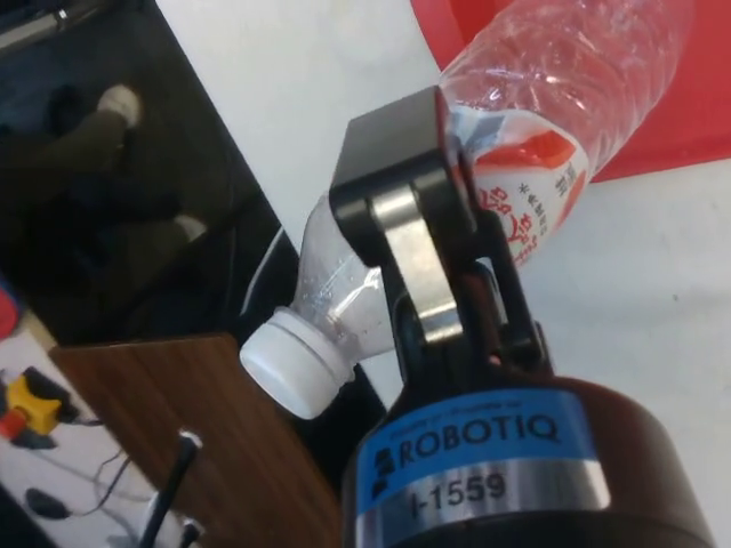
### Please tell me the depth of the surface at (661, 148) as seen from the camera. No need to be exact. Tell me briefly.
Roughly 40 cm.

### What distance separates the surface at (693, 277) from the camera? No need to be exact. Tell me briefly.
45 cm, roughly.

### Would the surface at (72, 476) be farther from the viewpoint than the surface at (21, 395)?
Yes.

